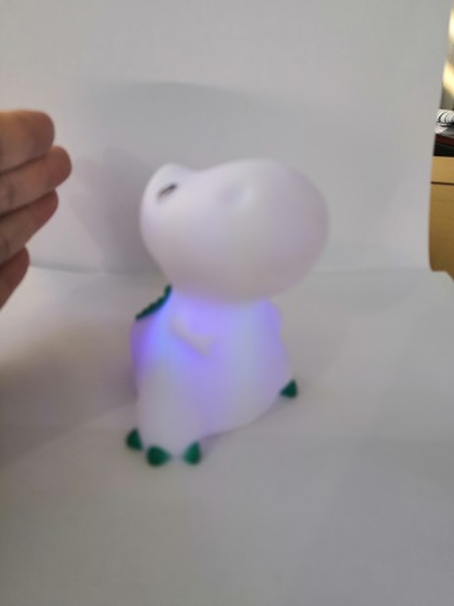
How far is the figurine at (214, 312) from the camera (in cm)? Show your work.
Opposite edges: (218, 164), (198, 461)
Actual size: about 15.1 cm
Size in pixels = sqrt((218 - 198)^2 + (461 - 164)^2) = 298 px
Focal length: about 470 px
Distance = focal length * actual size / size in pixels = 470 * 15.1 / 298 = 23.8 cm
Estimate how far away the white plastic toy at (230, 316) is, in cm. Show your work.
Opposite edges: (215, 166), (196, 463)
Actual size: about 15.1 cm
Size in pixels = sqrt((215 - 196)^2 + (463 - 166)^2) = 298 px
Distance = focal length * actual size / size in pixels = 470 * 15.1 / 298 = 23.8 cm
